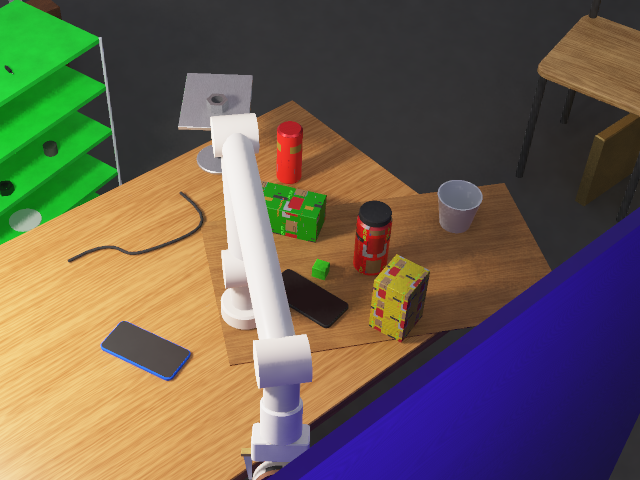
**Depth reading at the box at 398,298?**
approximately 1.72m

**Say the depth of the nut at 217,103.**
approximately 1.98m

**Between the box at 398,298 and the phone at 145,350, what's the distance?**
approximately 0.46m

**If I'm looking through this camera, how far away is the jar at 372,237?**
approximately 1.83m

**Can you tell how far the phone at 145,350 is from the camera?**
approximately 1.75m

**Which is closest to the camera between pixel 247,405 and pixel 260,161?**
pixel 247,405

**Pixel 310,91 is how far from the camera?**
approximately 3.78m

**Where along the depth axis is pixel 321,275, counting from the camera?**
approximately 1.89m

